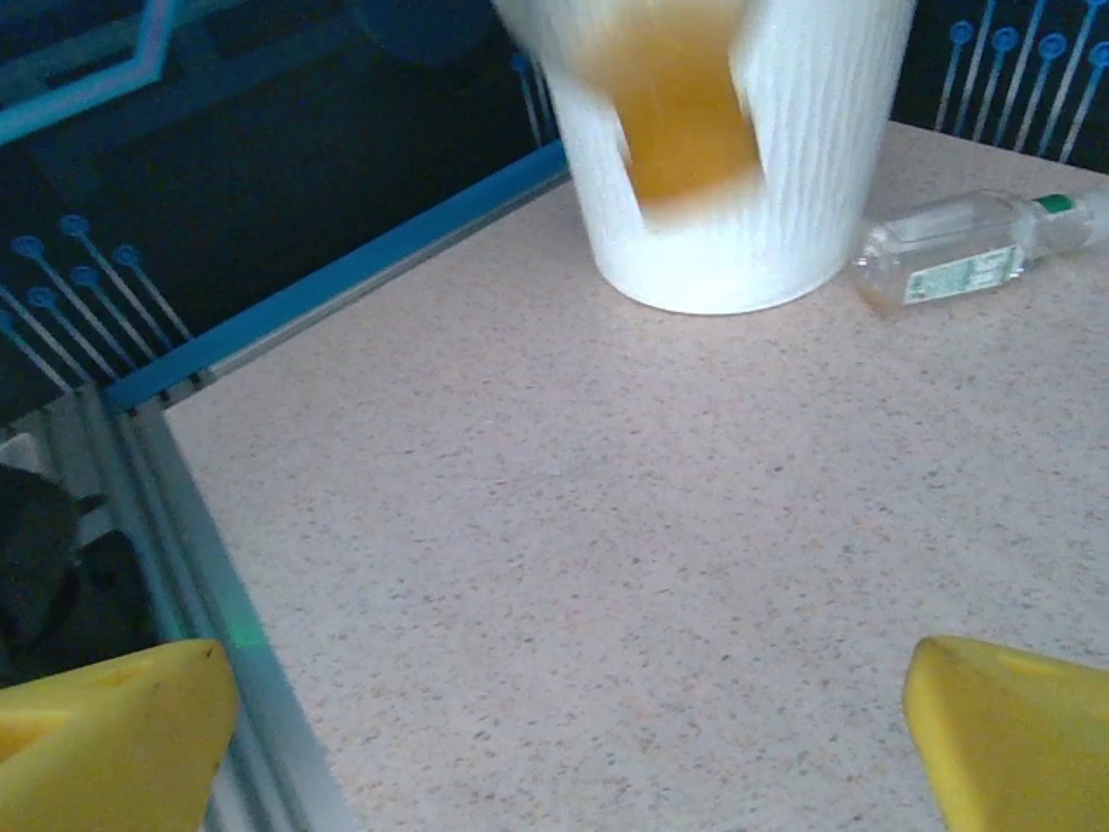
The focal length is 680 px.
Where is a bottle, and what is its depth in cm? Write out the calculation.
Position in the image: (964, 243)
Edges: (969, 194), (994, 286)
Apparent size = sqrt((994 - 969)^2 + (286 - 194)^2) = 95 px
True size: about 6.7 cm
Distance from the camera = focal length * true size / apparent size = 680 * 6.7 / 95 = 48.0 cm
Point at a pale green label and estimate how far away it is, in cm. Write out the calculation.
Position in the image: (988, 269)
Edges: (907, 290), (1020, 262)
Apparent size = sqrt((1020 - 907)^2 + (290 - 262)^2) = 116 px
True size: about 7.6 cm
Distance from the camera = focal length * true size / apparent size = 680 * 7.6 / 116 = 44.6 cm
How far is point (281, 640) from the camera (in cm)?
39.4
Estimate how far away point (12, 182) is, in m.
0.51
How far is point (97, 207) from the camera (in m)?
0.55
